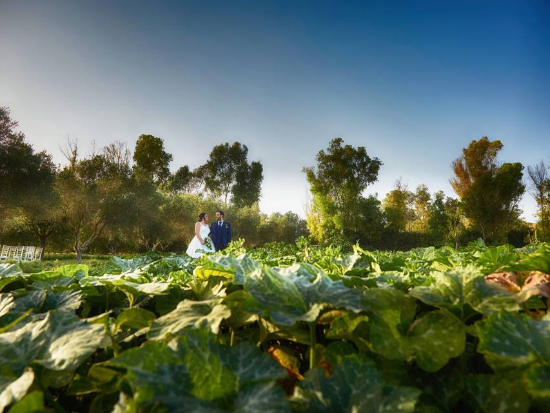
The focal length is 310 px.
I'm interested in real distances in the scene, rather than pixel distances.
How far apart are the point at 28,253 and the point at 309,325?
1160 inches

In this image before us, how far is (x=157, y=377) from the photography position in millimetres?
522

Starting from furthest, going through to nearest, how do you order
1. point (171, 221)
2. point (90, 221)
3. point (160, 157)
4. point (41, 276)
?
1. point (160, 157)
2. point (171, 221)
3. point (90, 221)
4. point (41, 276)

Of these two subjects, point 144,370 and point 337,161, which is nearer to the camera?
point 144,370

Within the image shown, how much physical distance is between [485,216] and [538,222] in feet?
25.1

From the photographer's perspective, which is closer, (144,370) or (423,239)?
(144,370)

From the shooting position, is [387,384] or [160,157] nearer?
[387,384]

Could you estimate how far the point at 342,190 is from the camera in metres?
25.6

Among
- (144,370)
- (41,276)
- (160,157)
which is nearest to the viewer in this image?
(144,370)

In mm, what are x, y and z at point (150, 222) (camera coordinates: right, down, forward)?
(-10440, 1327, 26089)

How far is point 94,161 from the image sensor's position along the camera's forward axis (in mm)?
23921

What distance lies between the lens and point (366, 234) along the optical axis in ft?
79.5

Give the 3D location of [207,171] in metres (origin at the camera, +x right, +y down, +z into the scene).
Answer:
(-10.41, -5.29, 47.81)

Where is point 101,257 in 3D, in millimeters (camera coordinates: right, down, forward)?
(-15444, 4507, 27681)

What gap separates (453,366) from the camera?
2.31 ft

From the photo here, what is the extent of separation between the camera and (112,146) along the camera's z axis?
29151mm

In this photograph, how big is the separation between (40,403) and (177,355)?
0.68ft

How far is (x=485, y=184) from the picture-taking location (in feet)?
82.8

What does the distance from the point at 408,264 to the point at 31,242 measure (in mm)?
40715

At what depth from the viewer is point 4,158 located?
18.4 meters

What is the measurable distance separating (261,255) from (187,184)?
153ft

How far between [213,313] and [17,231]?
39997mm

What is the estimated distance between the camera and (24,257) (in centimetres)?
2295
